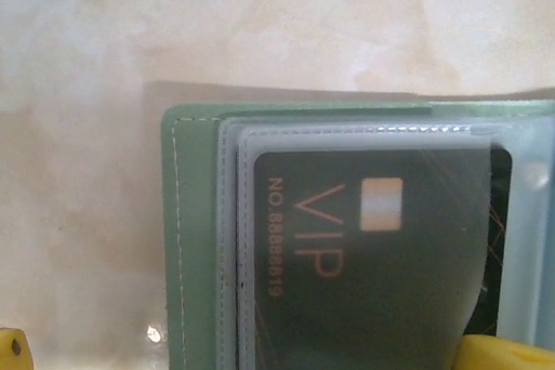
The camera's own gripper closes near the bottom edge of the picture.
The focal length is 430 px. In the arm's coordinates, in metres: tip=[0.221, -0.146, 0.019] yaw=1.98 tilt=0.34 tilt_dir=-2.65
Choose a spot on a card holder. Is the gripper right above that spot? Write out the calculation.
Card holder: at (193, 260)
Where the gripper would land: (241, 353)
Offset right in the picture ≈ -0.011 m
Offset up in the picture ≈ 0.021 m
Picture right, in the arm's axes = (cos(yaw), sin(yaw)) = (cos(1.98), sin(1.98)) = (-0.398, 0.917)
Picture up, in the arm's axes = (-sin(yaw), cos(yaw)) = (-0.917, -0.398)
Move = offset right × picture right + offset up × picture up = -0.011 × (-0.398, 0.917) + 0.021 × (-0.917, -0.398) = (-0.015, -0.018) m
New position = tip + move = (0.221, -0.146) + (-0.015, -0.018) = (0.206, -0.164) m
Length of the move = √((-0.015)² + (-0.018)²) = 0.023 m
Lined up (within 0.02 m)? 0.023 ≥ 0.02, so no
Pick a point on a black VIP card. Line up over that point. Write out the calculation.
Black VIP card: at (374, 292)
Where the gripper would land: (241, 353)
Offset right in the picture ≈ 0.028 m
Offset up in the picture ≈ 0.015 m
Picture right, in the arm's axes = (cos(yaw), sin(yaw)) = (cos(1.98), sin(1.98)) = (-0.398, 0.917)
Picture up, in the arm's axes = (-sin(yaw), cos(yaw)) = (-0.917, -0.398)
Move = offset right × picture right + offset up × picture up = 0.028 × (-0.398, 0.917) + 0.015 × (-0.917, -0.398) = (-0.025, 0.020) m
New position = tip + move = (0.221, -0.146) + (-0.025, 0.020) = (0.196, -0.126) m
Length of the move = √((-0.025)² + 0.020²) = 0.032 m
Lined up before the move (within 0.02 m)? 0.032 ≥ 0.02, so no
